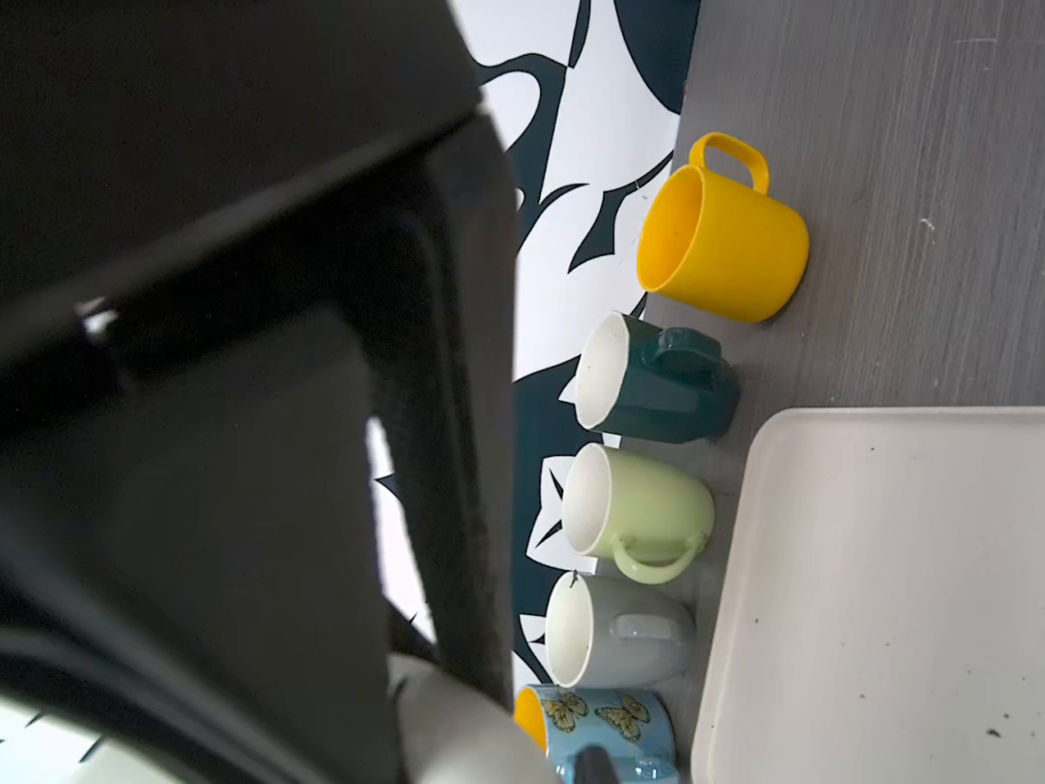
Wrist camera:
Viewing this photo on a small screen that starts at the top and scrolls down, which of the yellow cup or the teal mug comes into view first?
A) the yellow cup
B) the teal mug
A
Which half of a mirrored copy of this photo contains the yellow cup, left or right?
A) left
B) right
A
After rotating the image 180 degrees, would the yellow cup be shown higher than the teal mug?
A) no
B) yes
A
